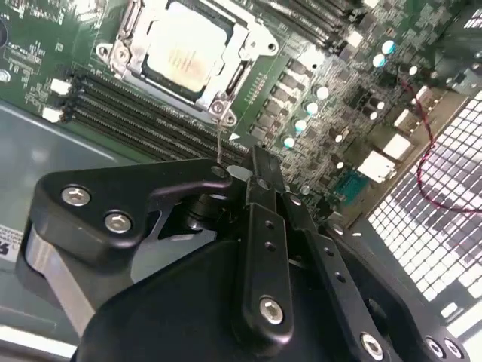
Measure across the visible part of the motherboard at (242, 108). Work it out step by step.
Physical size ≈ 28.9 cm
Edge pixels: (20, 108), (434, 108)
Size in the image = 434 - 20 = 414 px
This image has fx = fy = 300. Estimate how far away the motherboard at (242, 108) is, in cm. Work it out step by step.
Distance from the camera = focal length · physical size / size in the image = 300 · 28.9 / 414 = 20.9 cm
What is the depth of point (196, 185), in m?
0.102
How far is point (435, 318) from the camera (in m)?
0.090
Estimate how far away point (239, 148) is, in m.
0.229
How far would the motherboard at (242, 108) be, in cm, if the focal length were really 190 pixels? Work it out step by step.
Distance from the camera = focal length · physical size / size in the image = 190 · 28.9 / 414 = 13.3 cm
